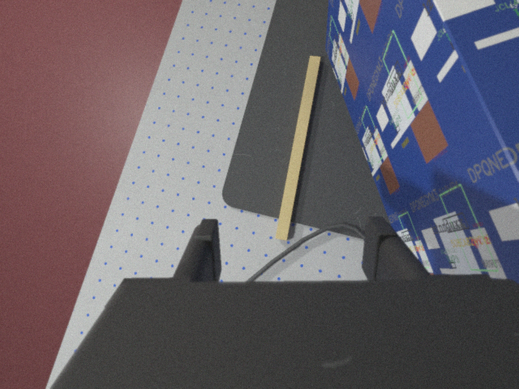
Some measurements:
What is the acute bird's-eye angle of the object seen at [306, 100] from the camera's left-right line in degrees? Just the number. 79
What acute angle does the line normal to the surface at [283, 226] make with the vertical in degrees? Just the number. 0
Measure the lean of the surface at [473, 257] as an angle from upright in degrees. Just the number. 0
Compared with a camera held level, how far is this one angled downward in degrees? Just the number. 76
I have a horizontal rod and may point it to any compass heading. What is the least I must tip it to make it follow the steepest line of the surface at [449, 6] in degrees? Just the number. 0
